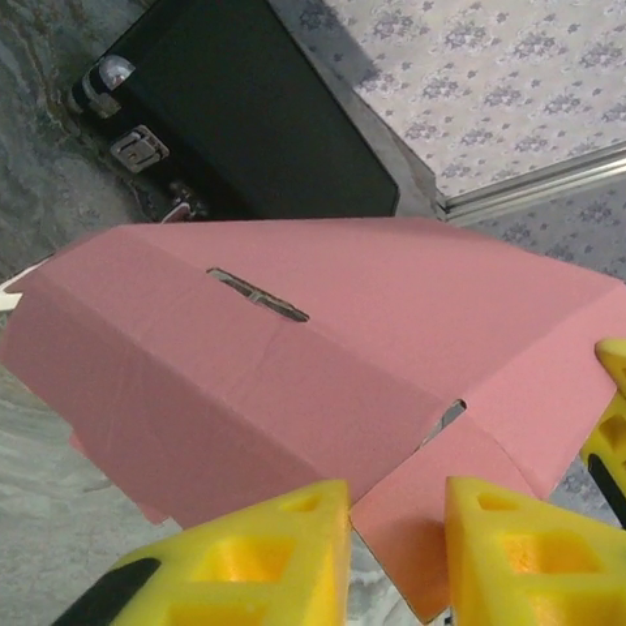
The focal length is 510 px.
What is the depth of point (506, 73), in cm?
66.5
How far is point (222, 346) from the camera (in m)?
0.13
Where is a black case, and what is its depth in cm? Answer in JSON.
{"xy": [206, 101], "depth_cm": 37.9}
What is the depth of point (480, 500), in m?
0.08
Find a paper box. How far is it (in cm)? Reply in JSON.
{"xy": [230, 365], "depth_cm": 12.8}
